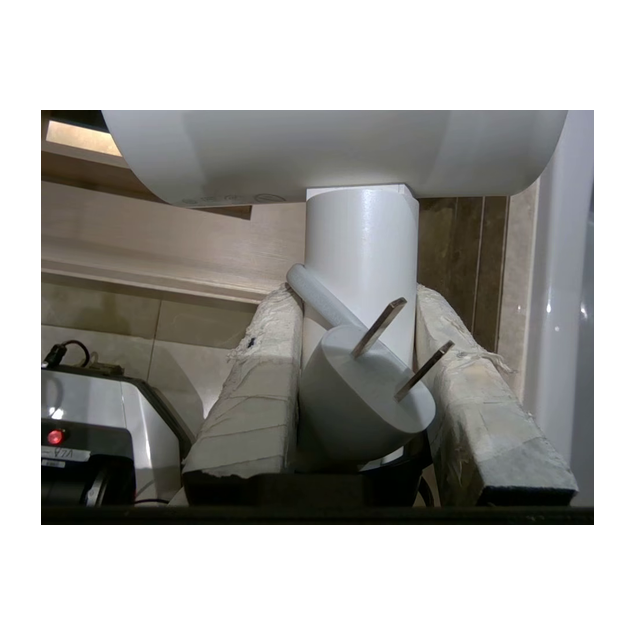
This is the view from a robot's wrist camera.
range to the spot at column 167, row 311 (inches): 38.0
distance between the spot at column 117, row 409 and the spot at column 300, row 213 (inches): 20.8
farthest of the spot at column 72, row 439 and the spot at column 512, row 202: spot at column 72, row 439
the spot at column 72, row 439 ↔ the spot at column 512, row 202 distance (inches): 33.4
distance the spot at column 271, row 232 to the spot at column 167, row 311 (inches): 15.0
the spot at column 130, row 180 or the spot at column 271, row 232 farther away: spot at column 271, row 232
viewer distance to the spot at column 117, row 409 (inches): 28.2
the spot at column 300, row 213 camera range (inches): 31.1
